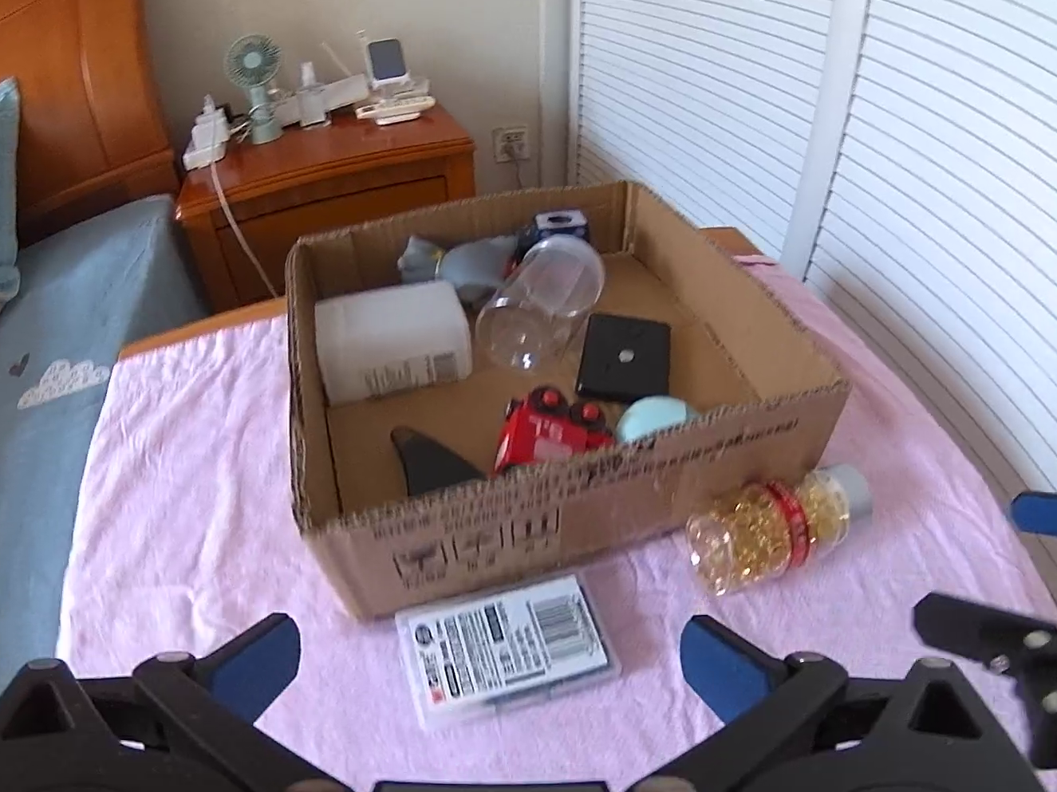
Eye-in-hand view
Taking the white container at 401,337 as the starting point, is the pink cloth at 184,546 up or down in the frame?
Down.
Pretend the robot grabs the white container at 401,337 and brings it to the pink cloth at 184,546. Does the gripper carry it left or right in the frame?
Left.
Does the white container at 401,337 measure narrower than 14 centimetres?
Yes.
